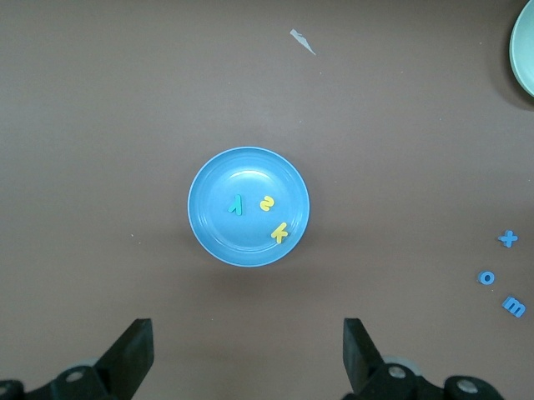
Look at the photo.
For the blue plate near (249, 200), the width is 19.7 centimeters.
